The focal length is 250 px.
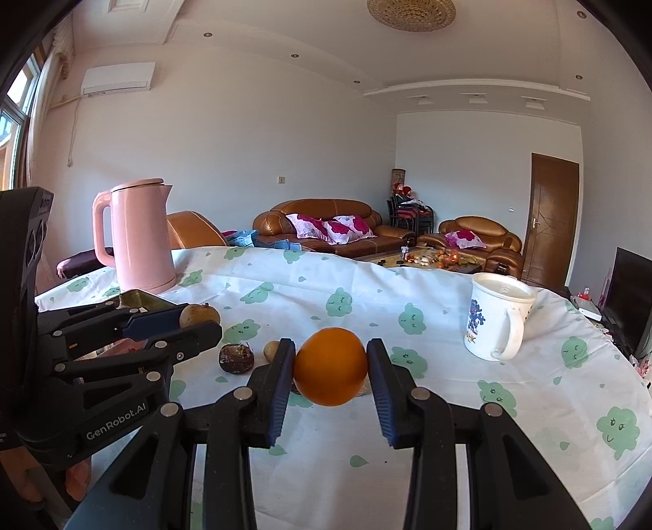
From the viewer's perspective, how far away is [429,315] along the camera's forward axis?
371 mm

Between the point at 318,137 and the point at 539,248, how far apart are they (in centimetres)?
373.8

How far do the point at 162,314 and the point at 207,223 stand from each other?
144.6 cm

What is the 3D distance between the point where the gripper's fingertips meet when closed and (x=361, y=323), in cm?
23.9

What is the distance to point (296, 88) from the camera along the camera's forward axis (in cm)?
257.7

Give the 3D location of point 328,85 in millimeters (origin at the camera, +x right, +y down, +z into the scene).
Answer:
(-6, -2879, 2874)

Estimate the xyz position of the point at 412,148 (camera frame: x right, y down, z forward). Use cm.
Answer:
(154.4, -245.6, 400.6)

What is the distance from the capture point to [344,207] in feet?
11.03

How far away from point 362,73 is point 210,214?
2.90 m

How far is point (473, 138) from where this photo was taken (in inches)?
124.71

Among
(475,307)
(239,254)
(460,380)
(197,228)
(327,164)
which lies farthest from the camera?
(327,164)

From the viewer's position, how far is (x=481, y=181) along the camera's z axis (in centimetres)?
328.6

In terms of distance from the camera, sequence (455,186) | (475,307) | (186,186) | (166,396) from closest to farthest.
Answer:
(166,396) → (475,307) → (186,186) → (455,186)

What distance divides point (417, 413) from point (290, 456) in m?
0.14

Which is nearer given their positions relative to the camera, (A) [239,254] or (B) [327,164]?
(A) [239,254]

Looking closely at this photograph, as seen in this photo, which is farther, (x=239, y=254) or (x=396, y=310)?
(x=239, y=254)

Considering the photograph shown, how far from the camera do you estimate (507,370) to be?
0.24 m

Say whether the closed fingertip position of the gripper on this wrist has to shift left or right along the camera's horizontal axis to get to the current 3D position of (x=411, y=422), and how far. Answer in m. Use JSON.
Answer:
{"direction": "right", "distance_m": 0.024}

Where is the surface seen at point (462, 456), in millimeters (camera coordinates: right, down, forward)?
(103, 136, 138)

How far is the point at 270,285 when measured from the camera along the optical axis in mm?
446

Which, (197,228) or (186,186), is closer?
(197,228)

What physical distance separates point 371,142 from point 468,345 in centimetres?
429.8

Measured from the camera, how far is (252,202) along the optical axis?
2698 mm

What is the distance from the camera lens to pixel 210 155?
2196 millimetres

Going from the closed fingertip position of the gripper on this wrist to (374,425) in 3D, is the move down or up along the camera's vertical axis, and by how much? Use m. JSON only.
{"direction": "down", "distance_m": 0.088}

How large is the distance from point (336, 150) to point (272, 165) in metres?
1.13

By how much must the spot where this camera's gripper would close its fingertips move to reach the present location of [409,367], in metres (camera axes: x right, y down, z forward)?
(0.090, 0.062, 0.132)
